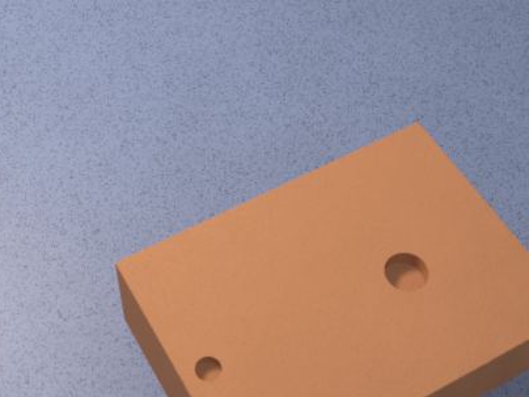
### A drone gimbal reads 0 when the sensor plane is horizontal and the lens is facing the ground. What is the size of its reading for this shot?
34 degrees.

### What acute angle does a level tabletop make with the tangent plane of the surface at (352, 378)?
0 degrees.

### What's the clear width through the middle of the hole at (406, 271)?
1 inch.

